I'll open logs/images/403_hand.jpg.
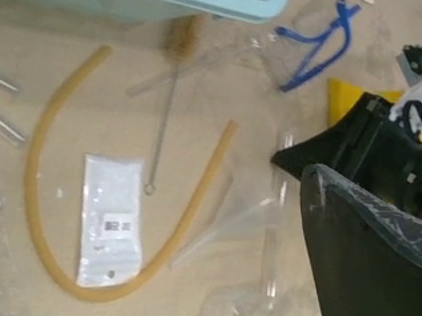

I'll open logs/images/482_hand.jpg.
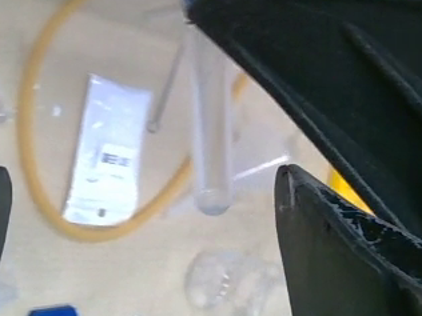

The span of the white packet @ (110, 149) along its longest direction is 96 mm.
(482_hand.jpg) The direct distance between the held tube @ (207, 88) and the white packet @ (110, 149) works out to 222 mm.
